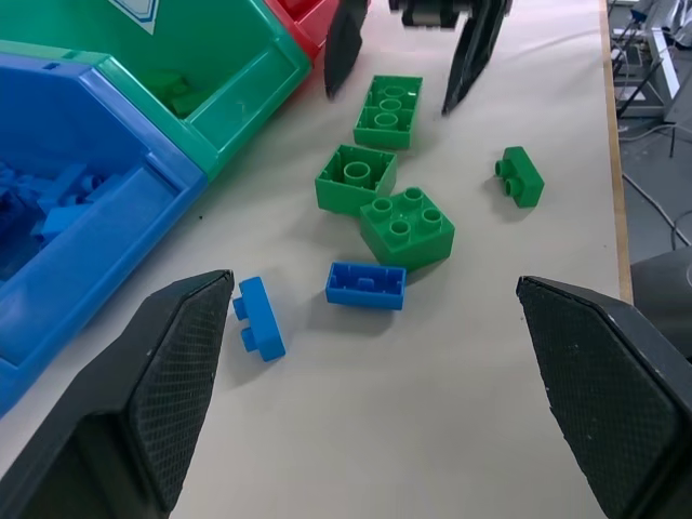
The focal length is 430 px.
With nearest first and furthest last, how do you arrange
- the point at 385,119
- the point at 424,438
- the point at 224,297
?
the point at 224,297 → the point at 424,438 → the point at 385,119

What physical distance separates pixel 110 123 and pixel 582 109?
26.2 centimetres

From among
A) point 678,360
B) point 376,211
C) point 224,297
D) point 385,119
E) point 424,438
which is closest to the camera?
point 678,360

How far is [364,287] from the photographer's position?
0.18 m

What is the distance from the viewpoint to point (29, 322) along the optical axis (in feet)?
0.48

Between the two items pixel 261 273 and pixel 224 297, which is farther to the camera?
pixel 261 273

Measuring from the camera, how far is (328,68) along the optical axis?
26.4 centimetres

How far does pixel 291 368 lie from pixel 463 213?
0.369 ft

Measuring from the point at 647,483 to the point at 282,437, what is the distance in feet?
0.36

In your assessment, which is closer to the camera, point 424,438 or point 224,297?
point 224,297

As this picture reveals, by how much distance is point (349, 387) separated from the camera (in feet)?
0.51

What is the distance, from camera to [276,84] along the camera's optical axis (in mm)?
249

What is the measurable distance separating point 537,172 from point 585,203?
0.03 meters

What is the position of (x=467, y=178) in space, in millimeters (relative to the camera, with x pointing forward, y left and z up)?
(228, -65, 44)

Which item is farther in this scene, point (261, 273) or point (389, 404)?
point (261, 273)

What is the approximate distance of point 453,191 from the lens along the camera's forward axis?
8.77 inches

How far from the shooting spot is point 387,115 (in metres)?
0.25

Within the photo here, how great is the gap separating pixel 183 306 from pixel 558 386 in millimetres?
73

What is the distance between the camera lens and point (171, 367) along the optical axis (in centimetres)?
6.7

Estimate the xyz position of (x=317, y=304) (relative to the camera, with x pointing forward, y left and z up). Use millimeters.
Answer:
(184, 12, -19)

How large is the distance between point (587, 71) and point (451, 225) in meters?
0.20

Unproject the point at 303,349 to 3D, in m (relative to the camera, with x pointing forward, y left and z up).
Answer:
(0.169, 0.017, -0.035)

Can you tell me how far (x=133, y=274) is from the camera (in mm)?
207
